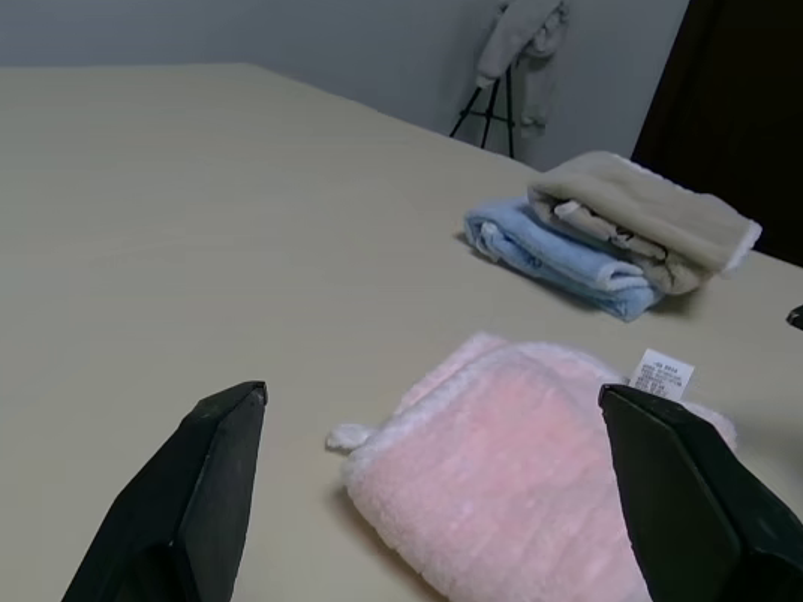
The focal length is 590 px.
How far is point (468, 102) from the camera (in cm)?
227.8
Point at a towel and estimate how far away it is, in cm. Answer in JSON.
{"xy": [695, 226], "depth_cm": 44.3}
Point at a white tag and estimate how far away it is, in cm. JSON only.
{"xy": [662, 376], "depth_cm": 30.3}
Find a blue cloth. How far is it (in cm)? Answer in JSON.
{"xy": [505, 228], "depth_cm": 49.0}
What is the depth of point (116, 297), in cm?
38.7
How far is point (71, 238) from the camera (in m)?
0.445
